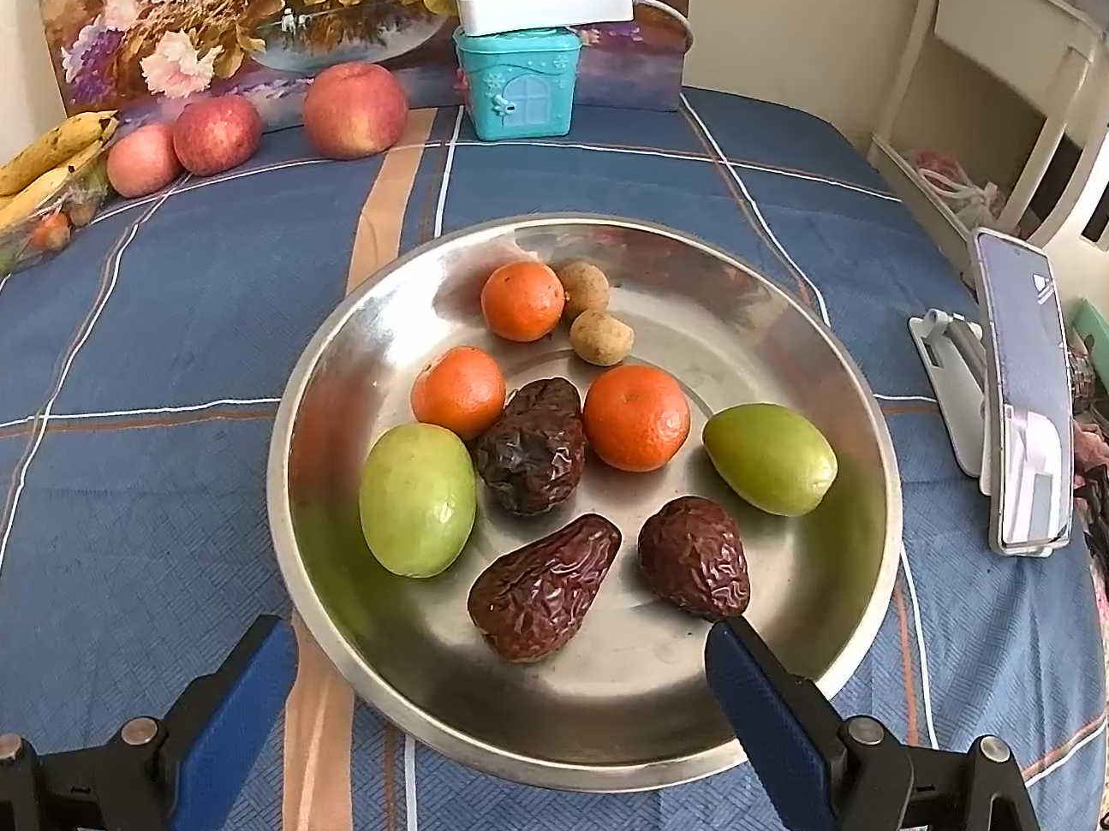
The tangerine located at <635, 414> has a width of 3.8 centimetres.
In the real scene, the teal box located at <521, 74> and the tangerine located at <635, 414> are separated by 26.9 centimetres, point to point.
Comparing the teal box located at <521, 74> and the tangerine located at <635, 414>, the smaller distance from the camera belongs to the tangerine.
